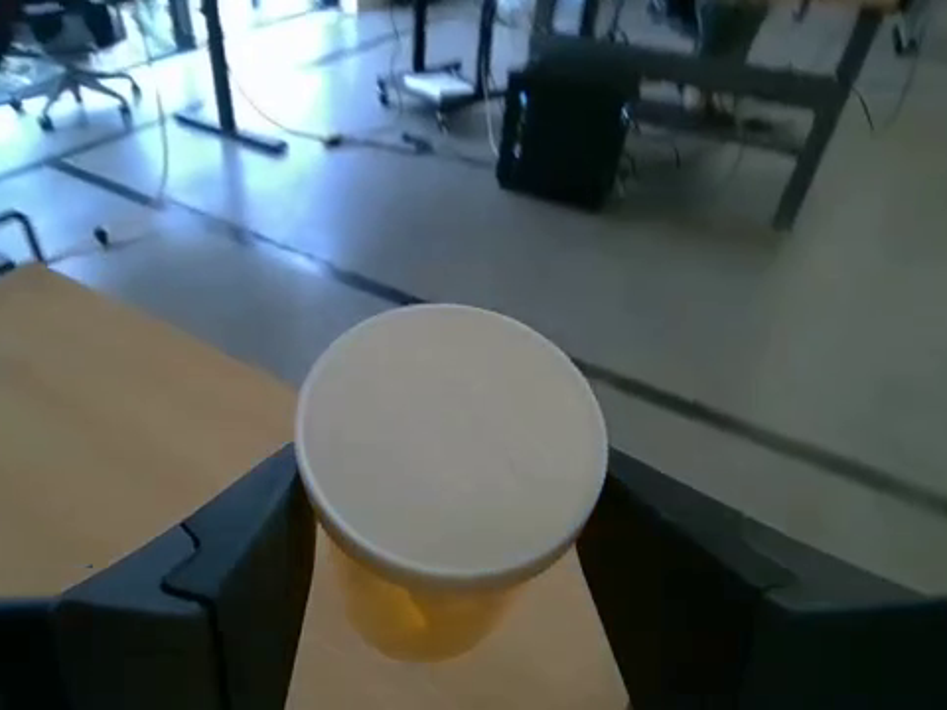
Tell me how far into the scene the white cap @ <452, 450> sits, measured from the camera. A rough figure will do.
9 cm
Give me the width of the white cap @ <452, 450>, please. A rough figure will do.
4 cm
